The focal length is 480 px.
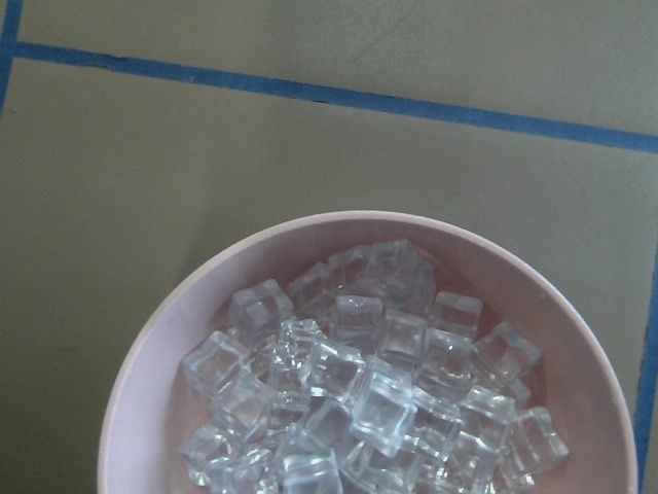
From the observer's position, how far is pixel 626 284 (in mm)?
278

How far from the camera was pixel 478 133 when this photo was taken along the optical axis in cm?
28.1

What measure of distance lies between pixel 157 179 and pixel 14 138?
0.295 feet

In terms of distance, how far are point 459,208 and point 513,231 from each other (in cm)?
3.4

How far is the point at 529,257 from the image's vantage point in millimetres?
278

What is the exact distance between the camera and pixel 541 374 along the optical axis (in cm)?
22.1

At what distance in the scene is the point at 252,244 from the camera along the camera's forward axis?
0.594 ft

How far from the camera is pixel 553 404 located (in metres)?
0.218

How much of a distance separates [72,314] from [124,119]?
4.68 inches

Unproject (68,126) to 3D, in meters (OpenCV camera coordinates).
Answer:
(-0.156, -0.071, 0.283)

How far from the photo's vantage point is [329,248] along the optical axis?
220 millimetres

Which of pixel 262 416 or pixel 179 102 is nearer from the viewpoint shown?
pixel 262 416

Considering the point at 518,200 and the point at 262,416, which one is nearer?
the point at 262,416

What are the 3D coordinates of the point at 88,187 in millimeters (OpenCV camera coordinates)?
(-143, -34, 282)

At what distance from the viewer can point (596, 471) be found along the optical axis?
19.4cm

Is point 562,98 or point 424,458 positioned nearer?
point 424,458

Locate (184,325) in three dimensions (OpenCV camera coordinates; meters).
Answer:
(-0.063, 0.035, 0.205)

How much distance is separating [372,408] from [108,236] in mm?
186

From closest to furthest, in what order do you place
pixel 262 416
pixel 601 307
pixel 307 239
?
pixel 307 239, pixel 262 416, pixel 601 307

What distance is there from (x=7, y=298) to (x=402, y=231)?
9.43 inches

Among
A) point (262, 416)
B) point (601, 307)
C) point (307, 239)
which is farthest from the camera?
point (601, 307)

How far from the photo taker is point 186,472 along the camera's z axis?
9.05 inches

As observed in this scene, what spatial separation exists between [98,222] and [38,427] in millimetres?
124
